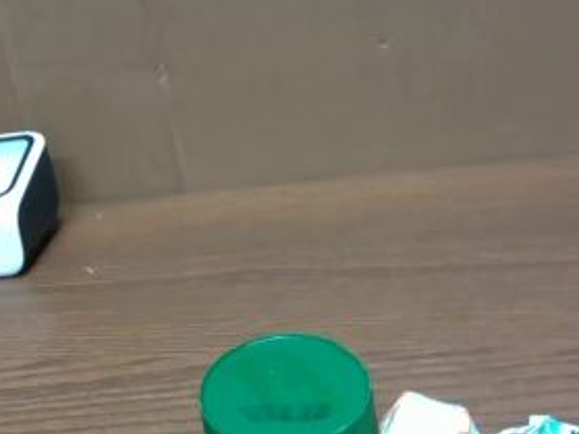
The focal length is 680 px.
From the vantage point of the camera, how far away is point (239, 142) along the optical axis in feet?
2.06

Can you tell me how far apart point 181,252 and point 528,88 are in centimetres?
31.0

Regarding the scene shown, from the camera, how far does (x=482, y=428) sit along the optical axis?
1.124ft

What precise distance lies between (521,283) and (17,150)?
0.41 metres

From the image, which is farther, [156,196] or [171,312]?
[156,196]

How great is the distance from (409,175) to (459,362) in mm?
254

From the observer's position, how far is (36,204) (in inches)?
21.87

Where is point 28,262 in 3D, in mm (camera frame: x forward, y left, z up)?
(540, 220, -39)

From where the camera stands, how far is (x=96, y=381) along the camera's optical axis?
40.3 centimetres

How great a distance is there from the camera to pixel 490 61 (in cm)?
57.9

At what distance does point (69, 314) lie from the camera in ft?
1.55

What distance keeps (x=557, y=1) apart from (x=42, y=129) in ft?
1.50

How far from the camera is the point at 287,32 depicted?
0.58 metres

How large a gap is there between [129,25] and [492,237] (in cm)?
34.6

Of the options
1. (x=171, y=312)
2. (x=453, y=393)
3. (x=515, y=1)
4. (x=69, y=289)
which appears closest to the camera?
(x=453, y=393)

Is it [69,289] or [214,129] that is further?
[214,129]

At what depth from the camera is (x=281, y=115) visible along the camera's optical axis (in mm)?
613

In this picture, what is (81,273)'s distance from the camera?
1.728 ft

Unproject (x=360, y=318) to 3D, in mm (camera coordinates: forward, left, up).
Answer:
(432, -41, -63)

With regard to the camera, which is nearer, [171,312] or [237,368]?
[237,368]

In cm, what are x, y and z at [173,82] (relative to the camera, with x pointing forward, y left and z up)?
(60.7, 10.7, 12.3)

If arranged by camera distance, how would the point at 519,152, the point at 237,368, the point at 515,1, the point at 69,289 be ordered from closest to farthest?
the point at 237,368, the point at 69,289, the point at 515,1, the point at 519,152

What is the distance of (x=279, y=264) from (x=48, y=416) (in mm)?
200
